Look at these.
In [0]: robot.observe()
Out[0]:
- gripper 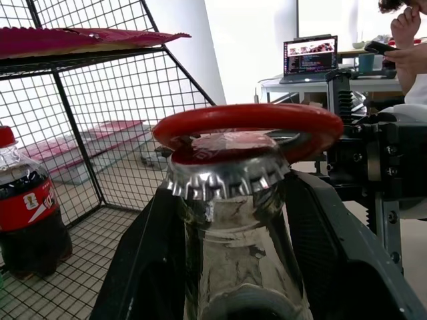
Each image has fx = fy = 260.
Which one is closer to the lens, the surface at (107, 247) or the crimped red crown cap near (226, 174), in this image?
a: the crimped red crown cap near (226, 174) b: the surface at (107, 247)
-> a
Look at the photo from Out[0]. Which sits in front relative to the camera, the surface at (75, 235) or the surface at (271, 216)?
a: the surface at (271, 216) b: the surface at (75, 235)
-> a
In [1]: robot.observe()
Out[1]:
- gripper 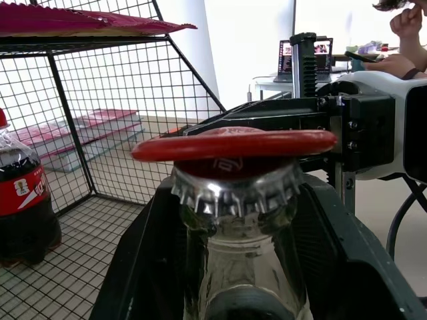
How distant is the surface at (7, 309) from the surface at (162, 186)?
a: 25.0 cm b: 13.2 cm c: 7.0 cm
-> a
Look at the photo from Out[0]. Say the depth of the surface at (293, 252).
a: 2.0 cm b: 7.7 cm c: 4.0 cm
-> b
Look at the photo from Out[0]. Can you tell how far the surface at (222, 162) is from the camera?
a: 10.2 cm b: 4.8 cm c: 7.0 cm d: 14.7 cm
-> c
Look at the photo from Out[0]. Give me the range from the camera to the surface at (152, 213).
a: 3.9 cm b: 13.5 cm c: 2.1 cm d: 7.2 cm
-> d
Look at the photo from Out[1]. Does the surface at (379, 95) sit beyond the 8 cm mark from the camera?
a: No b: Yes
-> b
